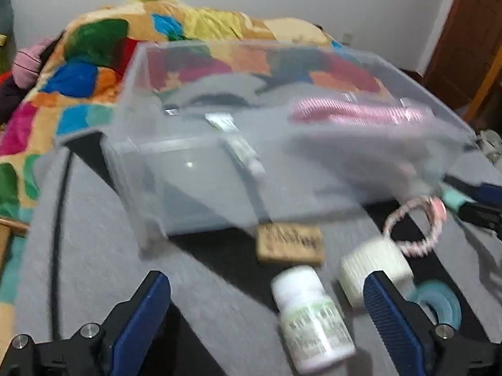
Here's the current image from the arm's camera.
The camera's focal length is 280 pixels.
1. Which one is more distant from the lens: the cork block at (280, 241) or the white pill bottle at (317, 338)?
In terms of distance to the camera, between the cork block at (280, 241) and the white pill bottle at (317, 338) the larger belongs to the cork block.
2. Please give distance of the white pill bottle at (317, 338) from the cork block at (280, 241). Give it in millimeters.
The segment joining the white pill bottle at (317, 338) and the cork block at (280, 241) has a length of 65 mm.
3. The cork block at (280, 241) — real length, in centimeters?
The maximum extent of the cork block at (280, 241) is roughly 4.1 cm.
